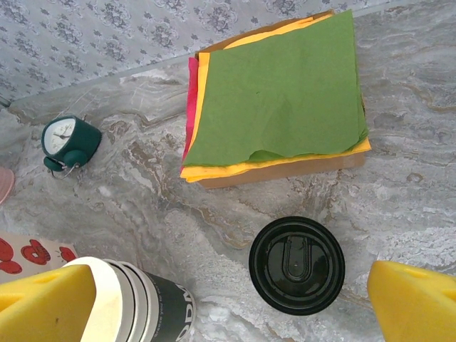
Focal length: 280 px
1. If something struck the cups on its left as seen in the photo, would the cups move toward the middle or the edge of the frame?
the middle
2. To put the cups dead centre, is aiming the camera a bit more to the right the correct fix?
no
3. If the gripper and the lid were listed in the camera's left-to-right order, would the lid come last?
yes
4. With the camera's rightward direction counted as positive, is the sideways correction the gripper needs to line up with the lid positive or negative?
positive
